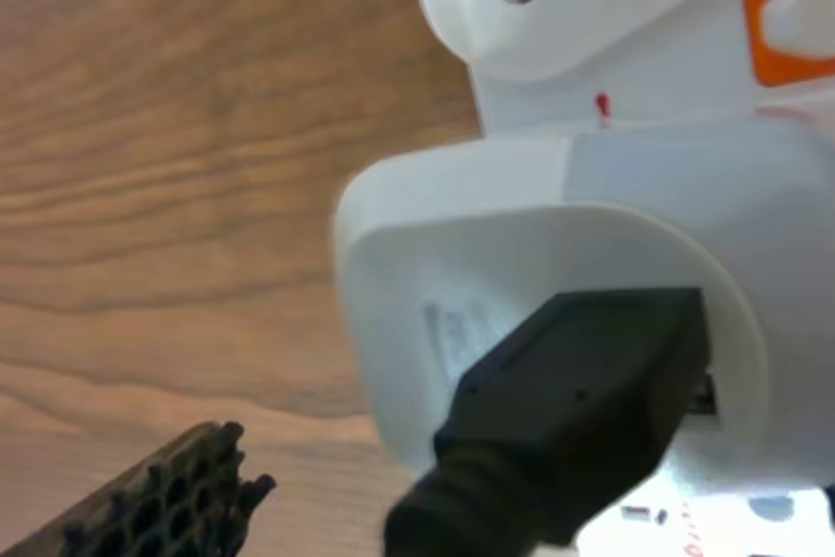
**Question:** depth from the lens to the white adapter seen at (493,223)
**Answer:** ~7.3 cm

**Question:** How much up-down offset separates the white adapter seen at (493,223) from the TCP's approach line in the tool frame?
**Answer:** 4.0 cm up

